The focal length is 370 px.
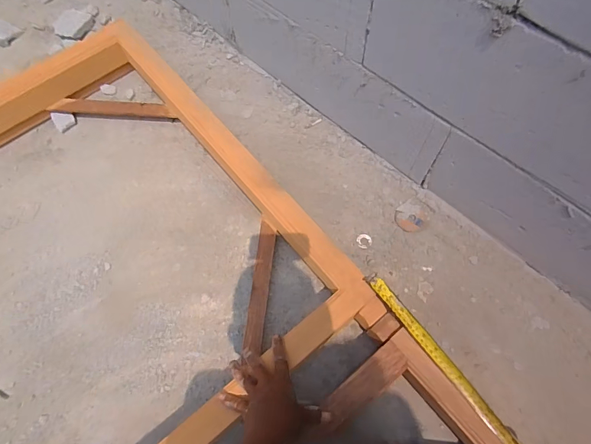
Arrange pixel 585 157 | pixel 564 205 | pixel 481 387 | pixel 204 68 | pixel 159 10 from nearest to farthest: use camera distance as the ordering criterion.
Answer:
pixel 585 157
pixel 564 205
pixel 481 387
pixel 204 68
pixel 159 10

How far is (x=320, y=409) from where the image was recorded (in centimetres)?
55.2

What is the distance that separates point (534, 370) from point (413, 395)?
0.221 m

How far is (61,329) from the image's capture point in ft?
2.404

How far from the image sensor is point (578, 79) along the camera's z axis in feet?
1.425

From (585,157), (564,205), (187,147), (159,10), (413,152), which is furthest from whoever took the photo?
(159,10)

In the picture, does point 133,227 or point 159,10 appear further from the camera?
point 159,10

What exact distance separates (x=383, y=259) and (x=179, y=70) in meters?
0.708

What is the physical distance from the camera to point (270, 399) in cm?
52.5

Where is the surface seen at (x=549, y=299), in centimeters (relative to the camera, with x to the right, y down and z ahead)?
(48.3, 14.8, 70.4)

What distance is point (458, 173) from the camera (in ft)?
2.311

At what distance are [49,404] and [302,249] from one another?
1.788ft

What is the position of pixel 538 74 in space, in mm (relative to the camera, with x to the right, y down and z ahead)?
(305, -185, 464)

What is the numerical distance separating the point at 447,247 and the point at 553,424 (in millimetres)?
344

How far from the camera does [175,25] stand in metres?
1.039

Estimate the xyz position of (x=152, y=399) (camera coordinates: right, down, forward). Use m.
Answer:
(-0.260, 0.324, 0.675)

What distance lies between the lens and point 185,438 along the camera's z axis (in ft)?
1.820

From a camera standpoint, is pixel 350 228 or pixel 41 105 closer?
pixel 350 228

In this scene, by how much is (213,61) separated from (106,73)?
27.1 cm

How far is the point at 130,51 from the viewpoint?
0.876 meters

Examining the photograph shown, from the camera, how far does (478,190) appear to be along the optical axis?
70.2cm

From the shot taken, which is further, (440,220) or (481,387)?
(440,220)

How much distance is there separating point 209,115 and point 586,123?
0.630 m
